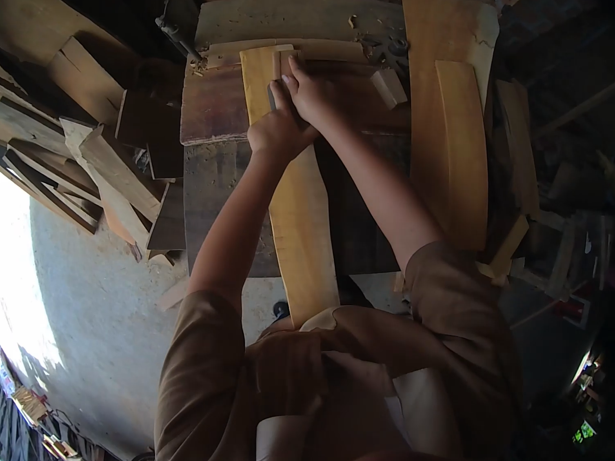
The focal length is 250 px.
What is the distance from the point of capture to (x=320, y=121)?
338 millimetres

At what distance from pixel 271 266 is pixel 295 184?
6.52 inches

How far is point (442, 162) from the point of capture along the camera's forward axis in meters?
0.40

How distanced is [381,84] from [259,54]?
0.25 m

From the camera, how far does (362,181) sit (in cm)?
33.4

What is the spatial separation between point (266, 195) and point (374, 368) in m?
0.25

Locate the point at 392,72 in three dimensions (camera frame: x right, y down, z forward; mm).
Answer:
(172, -310, 403)

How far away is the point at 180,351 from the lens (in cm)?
20.5

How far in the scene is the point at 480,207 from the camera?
14.84 inches

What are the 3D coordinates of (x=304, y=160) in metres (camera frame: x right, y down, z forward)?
(-0.004, -0.124, 0.433)

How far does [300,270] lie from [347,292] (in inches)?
6.46

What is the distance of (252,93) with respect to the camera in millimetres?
411

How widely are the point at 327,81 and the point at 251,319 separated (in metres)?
1.21

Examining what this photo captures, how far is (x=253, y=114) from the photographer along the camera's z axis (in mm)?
418

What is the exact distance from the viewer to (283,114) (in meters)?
0.35

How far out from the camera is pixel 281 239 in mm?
460

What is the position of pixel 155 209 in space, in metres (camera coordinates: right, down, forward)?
(-0.557, -0.078, 0.800)
